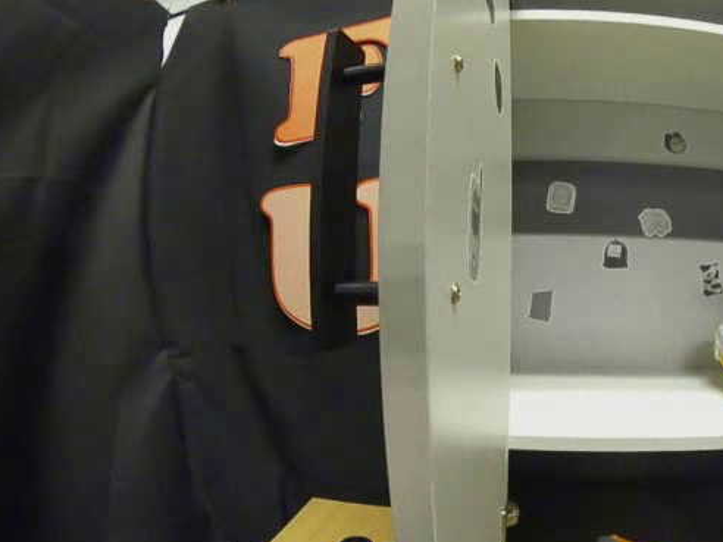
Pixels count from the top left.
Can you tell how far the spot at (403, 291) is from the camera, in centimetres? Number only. 13.6
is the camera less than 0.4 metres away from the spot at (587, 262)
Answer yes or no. No
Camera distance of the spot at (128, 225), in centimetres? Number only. 90.2
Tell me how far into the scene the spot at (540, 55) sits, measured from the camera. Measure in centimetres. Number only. 47.2
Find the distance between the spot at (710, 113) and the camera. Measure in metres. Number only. 0.524
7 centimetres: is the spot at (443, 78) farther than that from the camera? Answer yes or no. Yes
